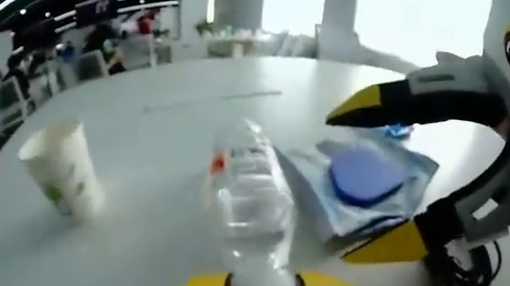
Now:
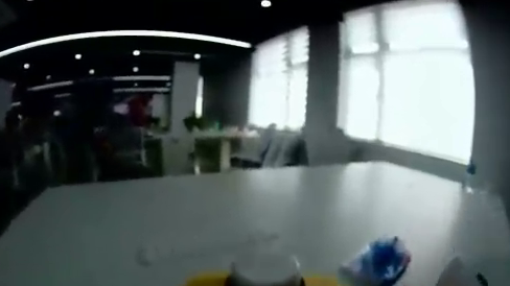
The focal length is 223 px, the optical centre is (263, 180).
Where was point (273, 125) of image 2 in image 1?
[286, 31]
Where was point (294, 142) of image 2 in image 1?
[308, 43]
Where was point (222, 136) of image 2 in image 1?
[234, 39]
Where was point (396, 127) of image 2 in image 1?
[415, 44]
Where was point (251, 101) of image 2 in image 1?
[265, 7]
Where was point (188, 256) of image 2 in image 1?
[191, 104]
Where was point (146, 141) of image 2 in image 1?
[156, 47]
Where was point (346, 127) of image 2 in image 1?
[364, 36]
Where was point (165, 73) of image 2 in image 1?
out of view
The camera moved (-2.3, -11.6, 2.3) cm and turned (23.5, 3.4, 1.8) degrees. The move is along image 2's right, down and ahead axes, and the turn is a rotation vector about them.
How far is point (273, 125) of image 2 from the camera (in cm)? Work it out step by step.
In image 1: (286, 31)
Lens distortion: too large to triangulate
Estimated depth ≈ 276.7 cm
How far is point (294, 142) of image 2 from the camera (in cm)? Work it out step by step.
In image 1: (308, 43)
Lens distortion: too large to triangulate
Estimated depth ≈ 242.2 cm
